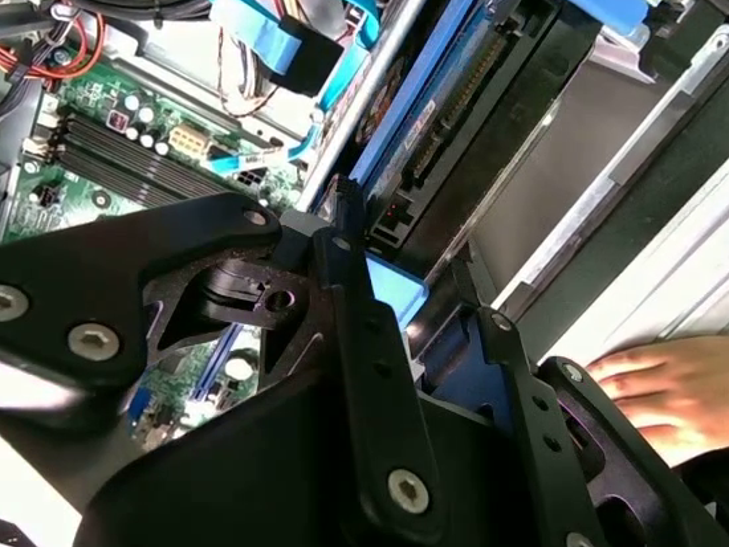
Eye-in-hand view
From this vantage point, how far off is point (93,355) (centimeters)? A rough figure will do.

approx. 6 cm

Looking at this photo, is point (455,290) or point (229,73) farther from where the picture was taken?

point (229,73)

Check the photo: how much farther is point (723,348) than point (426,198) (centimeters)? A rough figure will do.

approx. 25 cm

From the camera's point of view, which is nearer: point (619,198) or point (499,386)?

point (499,386)

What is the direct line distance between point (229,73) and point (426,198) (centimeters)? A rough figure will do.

approx. 20 cm

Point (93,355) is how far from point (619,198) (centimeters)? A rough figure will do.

approx. 16 cm

